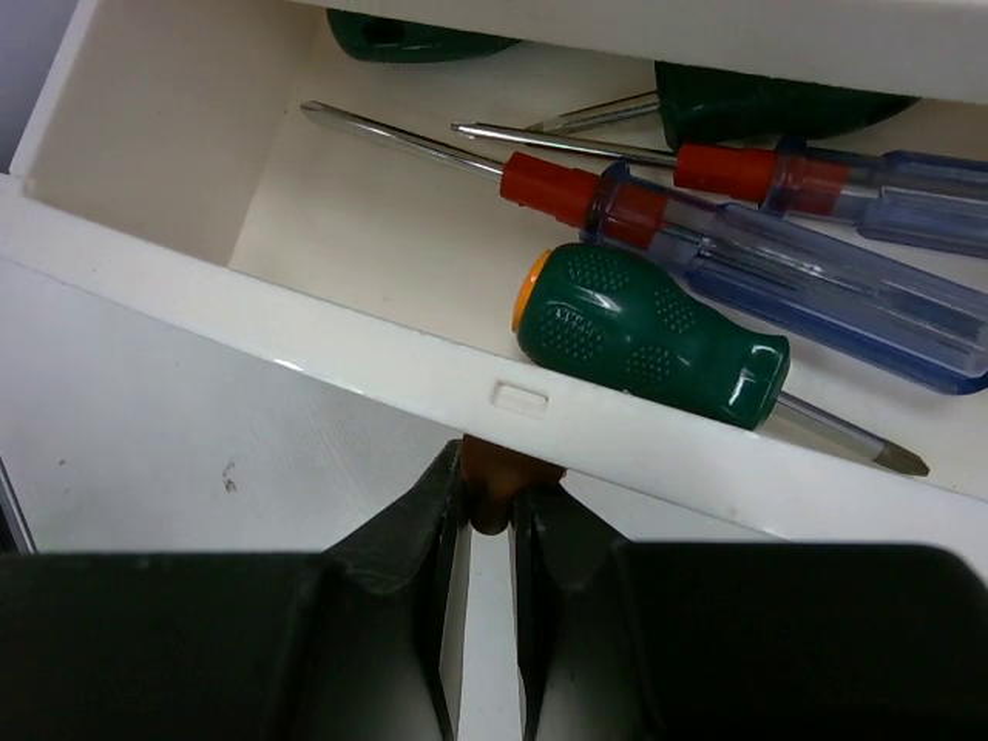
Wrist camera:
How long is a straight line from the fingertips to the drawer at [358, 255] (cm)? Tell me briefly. About 7.4 cm straight-line.
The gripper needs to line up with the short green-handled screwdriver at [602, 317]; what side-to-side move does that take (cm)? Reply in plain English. 2.6 cm to the right to line up with the short green-handled screwdriver at [602, 317].
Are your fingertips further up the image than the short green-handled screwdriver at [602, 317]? No.
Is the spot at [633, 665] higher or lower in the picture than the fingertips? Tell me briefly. The spot at [633, 665] is lower in the picture.
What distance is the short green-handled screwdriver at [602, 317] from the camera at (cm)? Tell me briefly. Somewhere near 14.2 cm.
